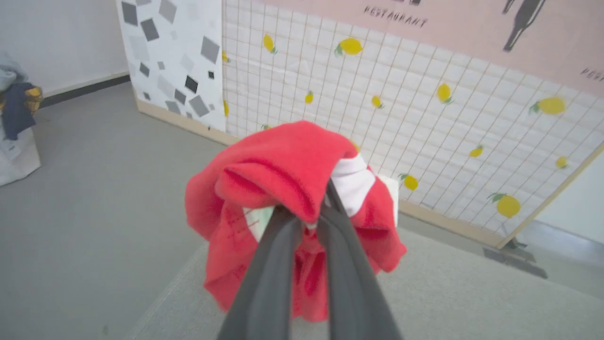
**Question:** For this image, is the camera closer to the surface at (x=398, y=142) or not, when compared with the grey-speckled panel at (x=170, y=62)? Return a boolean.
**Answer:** True

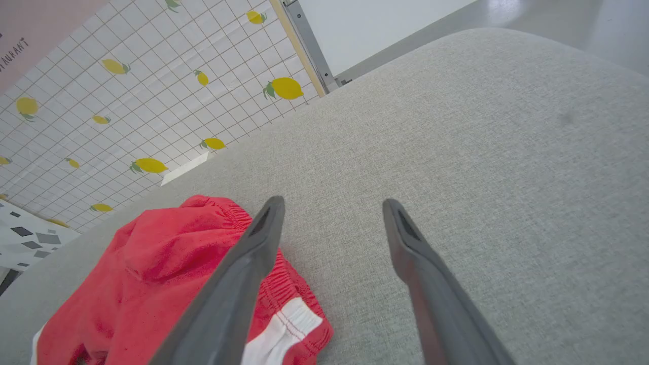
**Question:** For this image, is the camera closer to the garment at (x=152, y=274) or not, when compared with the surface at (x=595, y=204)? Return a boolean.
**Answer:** False

